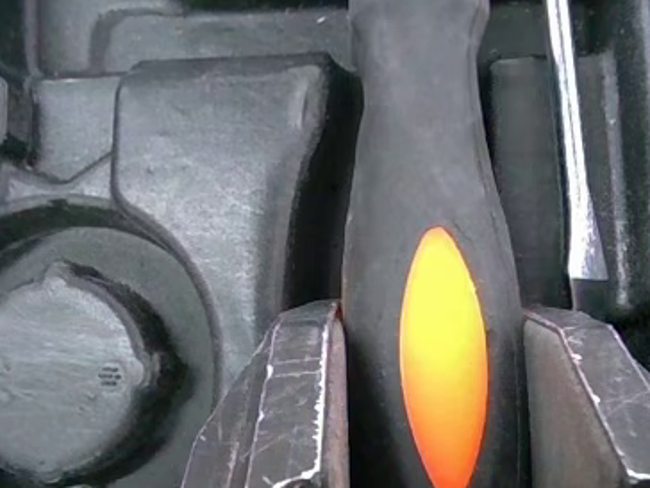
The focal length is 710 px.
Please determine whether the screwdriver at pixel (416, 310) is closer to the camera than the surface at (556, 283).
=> yes
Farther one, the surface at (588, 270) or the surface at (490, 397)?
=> the surface at (588, 270)
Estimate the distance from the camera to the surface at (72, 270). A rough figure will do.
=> 11 cm
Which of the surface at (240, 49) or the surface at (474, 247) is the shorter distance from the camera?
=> the surface at (474, 247)
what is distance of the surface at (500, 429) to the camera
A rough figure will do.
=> 8 cm
